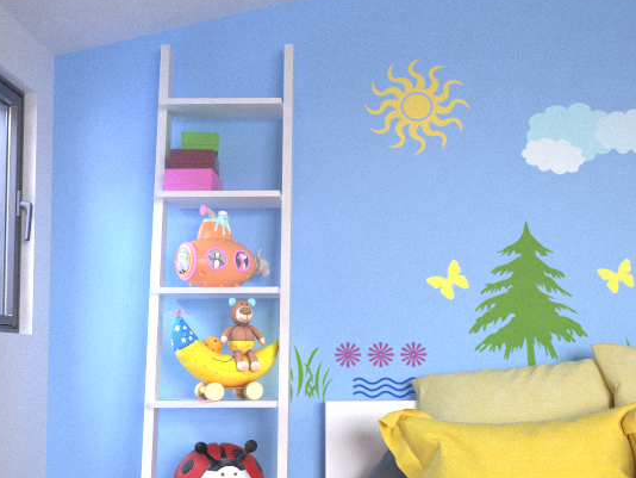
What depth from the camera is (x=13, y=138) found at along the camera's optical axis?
3.02m

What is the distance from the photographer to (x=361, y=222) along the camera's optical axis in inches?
124

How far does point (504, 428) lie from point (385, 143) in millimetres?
1035

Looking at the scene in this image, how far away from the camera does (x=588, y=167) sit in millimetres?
3126

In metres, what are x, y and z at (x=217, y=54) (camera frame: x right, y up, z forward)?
(-0.30, 0.56, 3.23)

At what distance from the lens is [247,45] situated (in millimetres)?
3224

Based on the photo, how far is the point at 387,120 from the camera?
3.17 m

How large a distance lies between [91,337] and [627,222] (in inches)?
64.0

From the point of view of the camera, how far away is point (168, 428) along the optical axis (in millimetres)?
3104

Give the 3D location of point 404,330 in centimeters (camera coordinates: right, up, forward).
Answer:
(26, -27, 310)

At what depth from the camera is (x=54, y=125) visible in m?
3.23

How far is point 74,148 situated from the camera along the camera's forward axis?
3.22 m

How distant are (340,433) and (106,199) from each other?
0.98m

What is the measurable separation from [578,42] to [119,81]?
1390 mm

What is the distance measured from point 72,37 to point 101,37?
0.30 feet

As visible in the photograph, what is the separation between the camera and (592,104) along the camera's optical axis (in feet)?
10.3

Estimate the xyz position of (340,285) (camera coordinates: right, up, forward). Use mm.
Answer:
(66, -138, 3125)

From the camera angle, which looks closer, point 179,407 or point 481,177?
point 179,407

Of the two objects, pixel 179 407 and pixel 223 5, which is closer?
pixel 179 407

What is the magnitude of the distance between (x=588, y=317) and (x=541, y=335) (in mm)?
151
